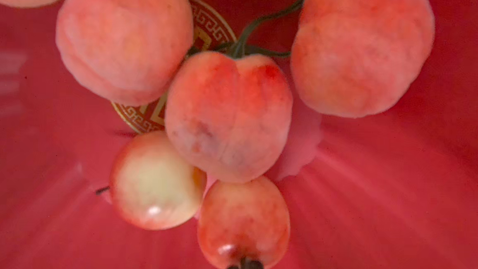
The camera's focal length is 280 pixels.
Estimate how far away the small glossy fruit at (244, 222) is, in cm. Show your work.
Real size ≈ 3.4 cm
Opposite edges: (197, 224), (290, 221)
Size in the image = √((290 - 197)² + (224 - 221)²) = 93 px
Depth = focal length × real size / size in the image = 280 × 3.4 / 93 = 10.2 cm
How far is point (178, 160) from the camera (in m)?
0.101
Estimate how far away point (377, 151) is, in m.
0.106
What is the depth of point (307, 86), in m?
0.082
